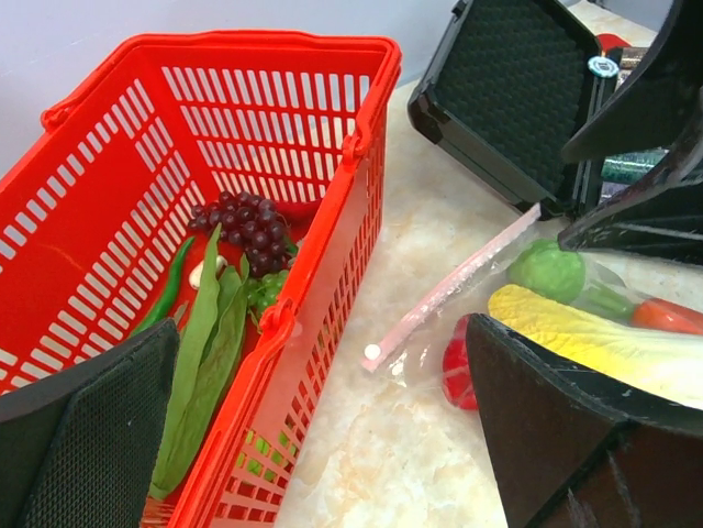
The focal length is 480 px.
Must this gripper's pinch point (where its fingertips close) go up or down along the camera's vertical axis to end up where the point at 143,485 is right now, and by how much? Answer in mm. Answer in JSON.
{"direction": "down", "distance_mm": 36}

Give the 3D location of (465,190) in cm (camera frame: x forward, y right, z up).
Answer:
(63.8, 14.9, 9.7)

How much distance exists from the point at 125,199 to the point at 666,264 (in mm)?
608

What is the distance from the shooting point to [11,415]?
0.236 feet

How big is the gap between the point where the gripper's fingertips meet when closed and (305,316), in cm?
21.5

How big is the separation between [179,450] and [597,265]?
1.575 ft

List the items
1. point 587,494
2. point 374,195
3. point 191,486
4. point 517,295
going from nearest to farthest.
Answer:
point 587,494
point 191,486
point 517,295
point 374,195

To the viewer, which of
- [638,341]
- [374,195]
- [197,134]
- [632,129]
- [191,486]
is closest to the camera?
[191,486]

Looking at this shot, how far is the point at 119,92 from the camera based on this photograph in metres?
0.50

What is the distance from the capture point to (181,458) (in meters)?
0.44

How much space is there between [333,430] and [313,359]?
90 mm

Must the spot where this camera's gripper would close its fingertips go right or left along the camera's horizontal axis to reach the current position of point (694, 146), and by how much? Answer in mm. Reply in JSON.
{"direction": "right", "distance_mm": 153}

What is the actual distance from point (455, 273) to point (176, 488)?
36.6 centimetres

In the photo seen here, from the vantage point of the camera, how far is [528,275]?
464mm

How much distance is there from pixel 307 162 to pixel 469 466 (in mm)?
382

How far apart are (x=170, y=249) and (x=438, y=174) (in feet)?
1.23

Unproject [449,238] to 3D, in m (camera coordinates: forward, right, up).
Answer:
(0.598, 0.121, 0.032)

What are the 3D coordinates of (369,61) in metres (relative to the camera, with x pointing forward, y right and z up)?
(0.443, 0.016, 0.189)

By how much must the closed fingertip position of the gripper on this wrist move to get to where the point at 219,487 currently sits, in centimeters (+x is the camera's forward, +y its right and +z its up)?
(8.7, -5.9, -9.4)

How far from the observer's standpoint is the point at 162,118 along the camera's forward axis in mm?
567

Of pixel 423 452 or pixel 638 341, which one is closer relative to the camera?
pixel 638 341

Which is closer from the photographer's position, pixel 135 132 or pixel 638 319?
pixel 638 319

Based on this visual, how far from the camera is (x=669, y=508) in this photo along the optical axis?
0.210ft

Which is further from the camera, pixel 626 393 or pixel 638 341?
pixel 638 341

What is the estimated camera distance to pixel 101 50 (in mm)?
567

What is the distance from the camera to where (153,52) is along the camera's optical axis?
51.5 centimetres

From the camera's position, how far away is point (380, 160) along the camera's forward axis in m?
0.50
